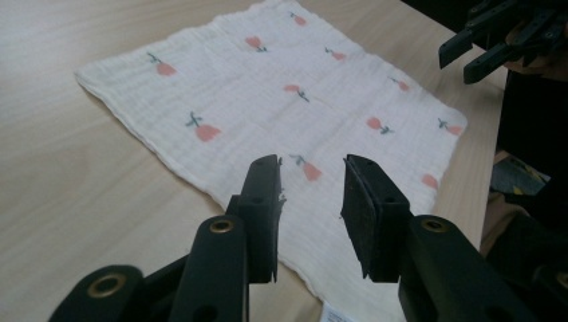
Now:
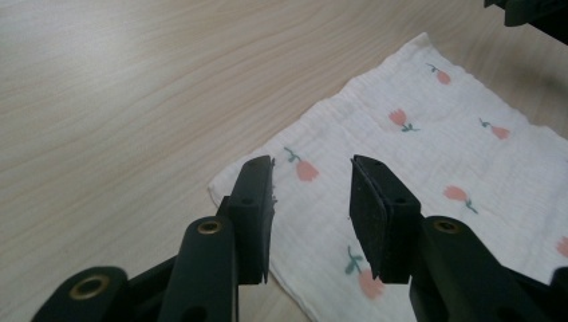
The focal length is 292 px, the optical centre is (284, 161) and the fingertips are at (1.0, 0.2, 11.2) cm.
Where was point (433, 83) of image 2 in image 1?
[290, 24]
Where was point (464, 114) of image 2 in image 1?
[312, 44]
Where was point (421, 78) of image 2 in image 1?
[280, 20]
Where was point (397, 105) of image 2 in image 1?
[254, 34]
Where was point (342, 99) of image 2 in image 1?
[207, 28]
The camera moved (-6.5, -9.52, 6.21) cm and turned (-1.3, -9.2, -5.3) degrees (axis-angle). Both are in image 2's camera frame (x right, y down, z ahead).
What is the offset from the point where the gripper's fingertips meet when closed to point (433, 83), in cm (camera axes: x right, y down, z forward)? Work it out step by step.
Same point in image 1: (290, 24)
Lens distortion: small
Without the rotation = (290, 24) rotated by (1.3, 9.2, 5.3) degrees = (351, 16)
Parallax in x = 351 - 433 = -82 px
Pixels from centre = 351 - 284 = 67 px
Depth = (focal length · move right - pixels from centre · move ahead) / parallax = (292 · (-6.5) - 67 · 6.21) / (-82) = (-1898 - 416.07) / (-82) = -2314.07 / (-82) = 28.2 cm
Right of the camera ≈ 14.5 cm
Down from the camera ≈ -7.6 cm
Offset = (right, down, depth) - fingertips = (14.5, -7.6, 28.2) - (1.0, 0.2, 11.2) = (13.5, -7.8, 17.0) cm
Between the fingers? no
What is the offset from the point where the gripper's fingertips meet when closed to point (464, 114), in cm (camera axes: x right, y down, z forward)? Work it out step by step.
Same point in image 1: (312, 44)
Lens distortion: small
Without the rotation = (312, 44) rotated by (1.3, 9.2, 5.3) degrees = (373, 38)
Parallax in x = 373 - 464 = -91 px
Pixels from centre = 373 - 284 = 89 px
Depth = (focal length · move right - pixels from centre · move ahead) / parallax = (292 · (-6.5) - 89 · 6.21) / (-91) = (-1898 - 552.69) / (-91) = -2450.69 / (-91) = 26.9 cm
Right of the camera ≈ 16.8 cm
Down from the camera ≈ -4.3 cm
Offset = (right, down, depth) - fingertips = (16.8, -4.3, 26.9) - (1.0, 0.2, 11.2) = (15.8, -4.5, 15.7) cm
Between the fingers? no
